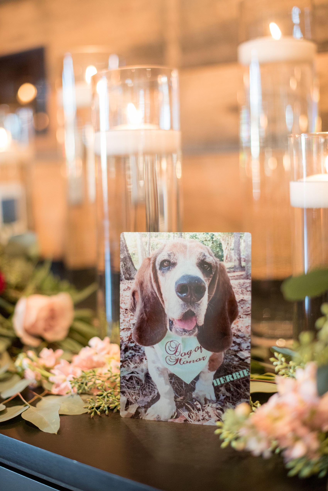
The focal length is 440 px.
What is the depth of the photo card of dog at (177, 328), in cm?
37.2
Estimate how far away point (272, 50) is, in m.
0.516
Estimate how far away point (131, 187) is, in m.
0.478
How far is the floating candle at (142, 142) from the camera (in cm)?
46.5
